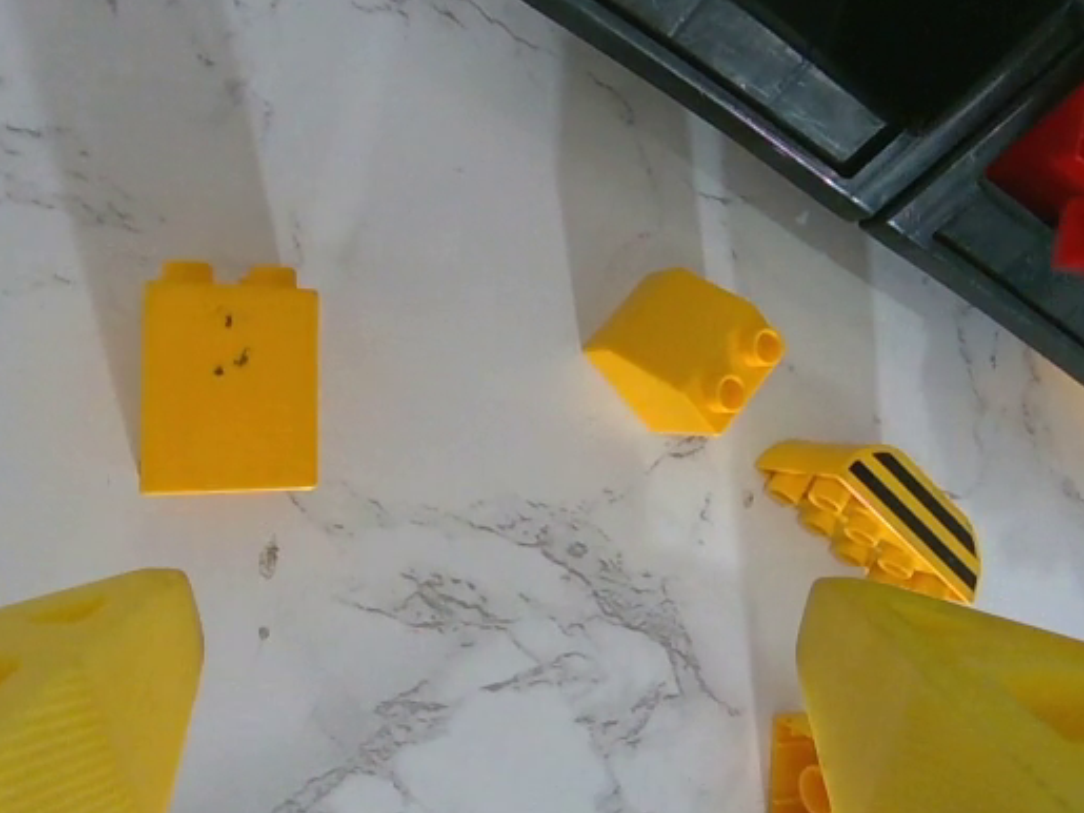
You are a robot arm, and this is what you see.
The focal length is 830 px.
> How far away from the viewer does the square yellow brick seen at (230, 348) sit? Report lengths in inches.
6.0 in.
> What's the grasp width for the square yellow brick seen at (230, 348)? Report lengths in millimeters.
31 mm.
